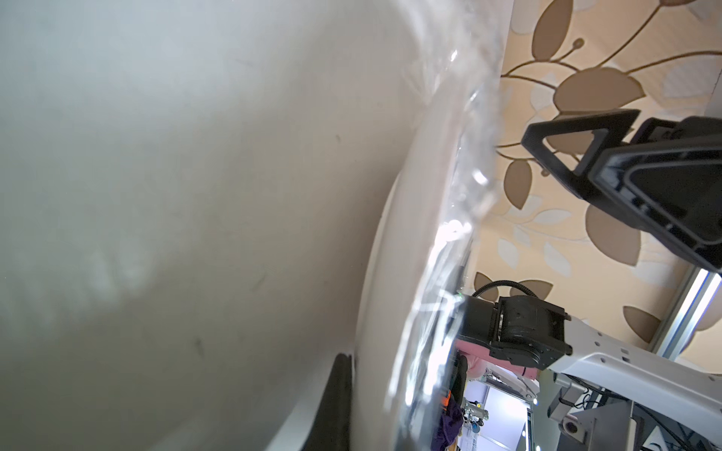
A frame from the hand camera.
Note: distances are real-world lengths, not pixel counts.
* **distance between the point at column 561, row 225 and the point at column 630, row 311:** 22.4 cm.
* **sensor-to-point at column 649, row 279 distance:** 52.5 cm.
* **Distance (the point at column 615, row 202, the point at column 649, row 279):** 59.0 cm.
* **the point at column 568, row 224 depth (from camera):** 57.0 cm.
* **the point at column 640, row 31 distance from the point at column 568, row 224:** 34.3 cm.
* **the point at column 511, row 84 depth (from camera):** 55.0 cm.
* **the point at column 630, row 311 depth estimate:** 55.6 cm.
* **the point at column 640, row 31 camera range:** 43.9 cm.
